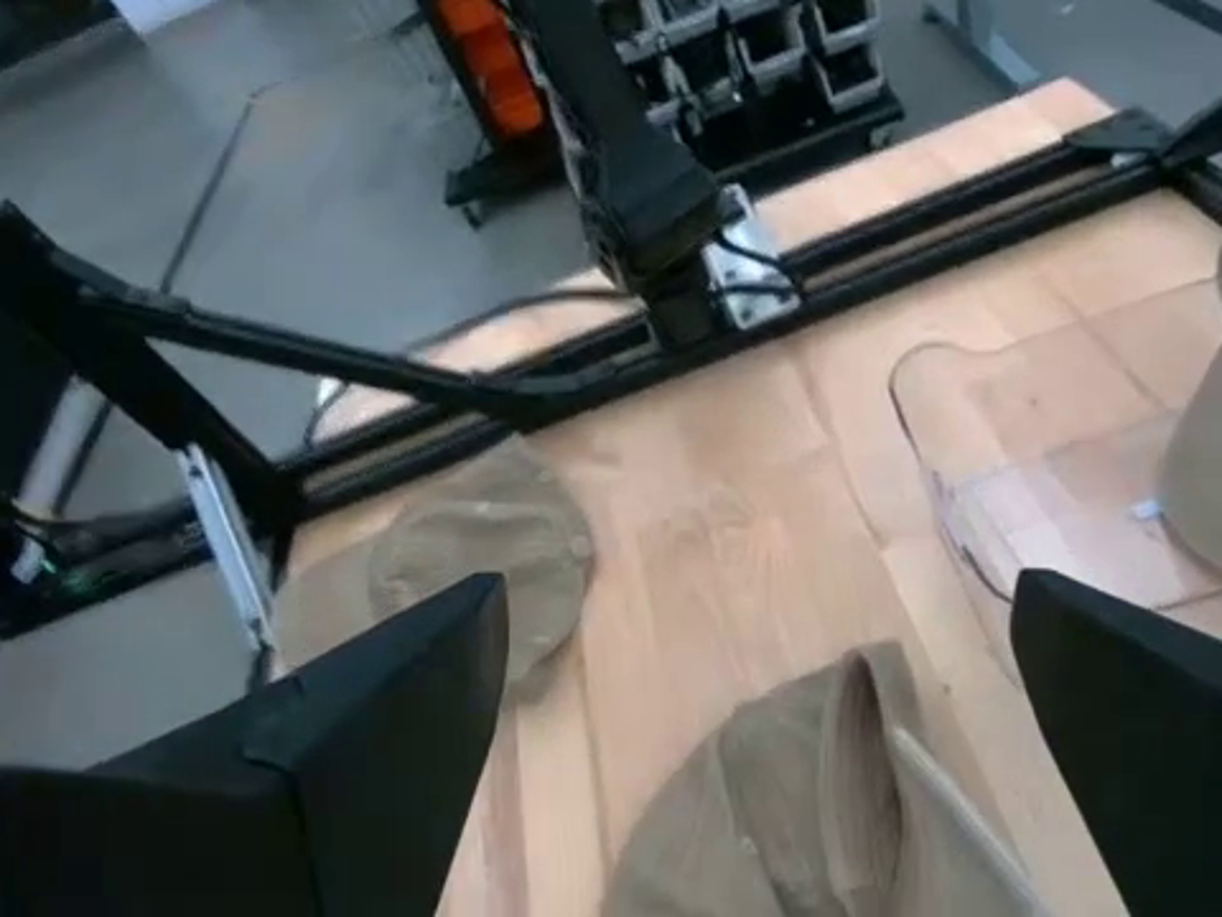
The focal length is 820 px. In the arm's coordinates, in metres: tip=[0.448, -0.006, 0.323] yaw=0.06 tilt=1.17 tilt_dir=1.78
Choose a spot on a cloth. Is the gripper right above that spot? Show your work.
Cloth: pixel (810, 818)
Where the gripper would land: below the picture
Gap right in the picture ≈ -0.056 m
Gap up in the picture ≈ 0.091 m
Picture right, in the arm's axes = (cos(yaw), sin(yaw)) = (cos(0.06), sin(0.06)) = (0.998, 0.060)
Picture up, in the arm's axes = (-sin(yaw), cos(yaw)) = (-0.060, 0.998)
Move = gap right · picture right + gap up · picture up = -0.056 · (0.998, 0.060) + 0.091 · (-0.060, 0.998) = (-0.061, 0.087) m
Goal = tip + move = (0.448, -0.006) + (-0.061, 0.087) = (0.387, 0.081) m
Length of the move = √((-0.061)² + 0.087²) = 0.106 m
Lined up (within 0.02 m)? 0.106 ≥ 0.02, so no
